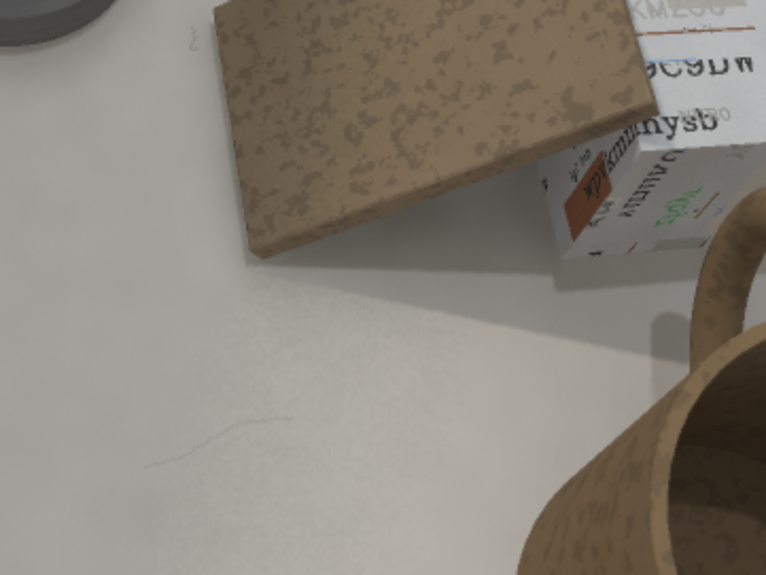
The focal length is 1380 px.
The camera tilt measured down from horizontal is 63 degrees.
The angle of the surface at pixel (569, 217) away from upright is 0 degrees.
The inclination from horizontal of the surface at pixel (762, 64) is 0 degrees.
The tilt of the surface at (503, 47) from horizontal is 36 degrees.
